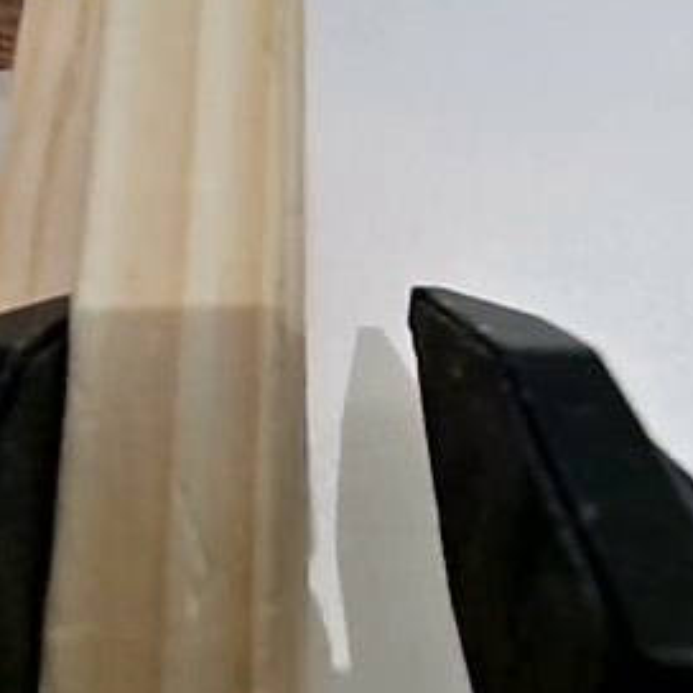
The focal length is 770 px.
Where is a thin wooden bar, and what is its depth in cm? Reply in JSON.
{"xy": [189, 90], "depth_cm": 9.1}
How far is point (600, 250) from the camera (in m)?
0.12
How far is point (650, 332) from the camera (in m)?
0.12
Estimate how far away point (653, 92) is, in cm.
12.8
